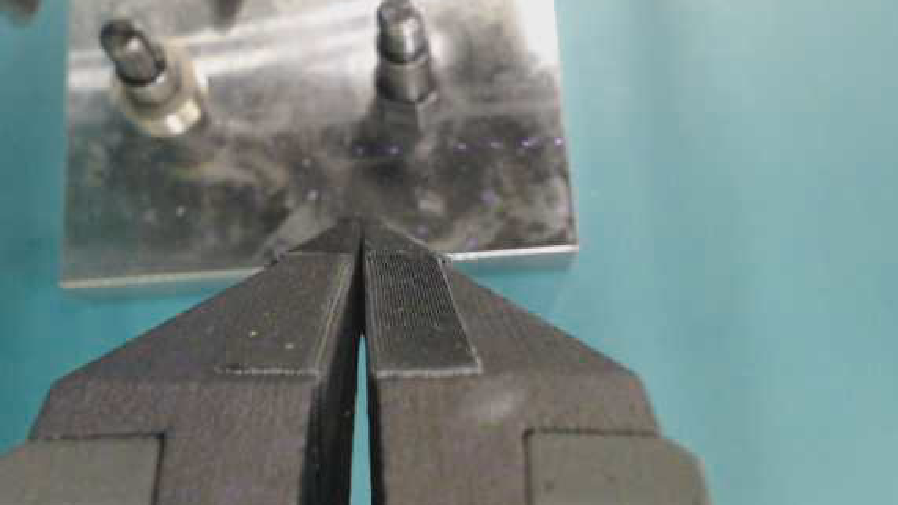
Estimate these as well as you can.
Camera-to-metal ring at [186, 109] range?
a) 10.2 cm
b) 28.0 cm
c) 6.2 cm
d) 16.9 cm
b)

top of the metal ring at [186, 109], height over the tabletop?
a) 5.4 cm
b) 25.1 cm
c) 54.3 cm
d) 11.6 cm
a)

